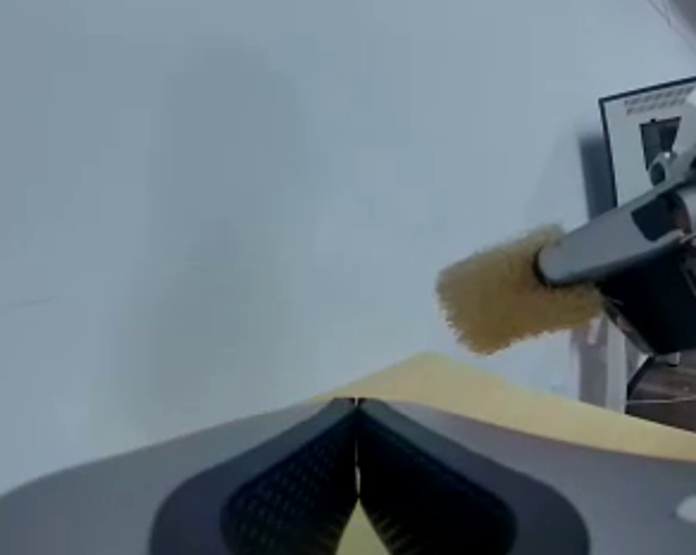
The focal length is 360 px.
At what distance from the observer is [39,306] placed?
0.366 metres

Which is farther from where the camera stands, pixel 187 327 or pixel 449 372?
pixel 449 372

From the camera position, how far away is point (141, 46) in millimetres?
387

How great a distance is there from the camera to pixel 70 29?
333 mm

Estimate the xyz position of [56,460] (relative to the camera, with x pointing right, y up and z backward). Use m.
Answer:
(-0.381, -0.256, -0.382)

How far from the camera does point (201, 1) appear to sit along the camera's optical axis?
41.4cm

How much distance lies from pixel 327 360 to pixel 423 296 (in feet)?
0.718

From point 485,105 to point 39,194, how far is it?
82.9cm

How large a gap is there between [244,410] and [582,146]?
112.2 centimetres

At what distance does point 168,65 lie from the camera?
410 millimetres

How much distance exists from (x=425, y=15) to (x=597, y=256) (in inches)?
27.13

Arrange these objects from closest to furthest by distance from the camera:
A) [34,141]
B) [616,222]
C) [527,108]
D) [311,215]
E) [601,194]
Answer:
1. [616,222]
2. [34,141]
3. [311,215]
4. [527,108]
5. [601,194]

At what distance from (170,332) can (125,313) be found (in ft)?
0.213

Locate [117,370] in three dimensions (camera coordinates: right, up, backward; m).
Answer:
(-0.298, -0.129, -0.425)

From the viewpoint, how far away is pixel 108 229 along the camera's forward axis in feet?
1.323

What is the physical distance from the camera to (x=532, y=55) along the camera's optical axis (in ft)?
2.570

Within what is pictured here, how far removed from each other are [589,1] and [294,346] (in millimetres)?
1534

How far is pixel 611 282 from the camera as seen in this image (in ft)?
0.610

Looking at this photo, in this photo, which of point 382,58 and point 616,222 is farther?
point 382,58

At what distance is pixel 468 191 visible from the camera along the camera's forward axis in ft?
2.323

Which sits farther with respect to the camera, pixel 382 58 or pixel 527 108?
pixel 527 108

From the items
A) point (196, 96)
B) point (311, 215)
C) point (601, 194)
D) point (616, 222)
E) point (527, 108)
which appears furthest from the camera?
point (601, 194)

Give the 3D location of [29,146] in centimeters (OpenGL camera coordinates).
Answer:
(-39.4, 14.7, -33.6)
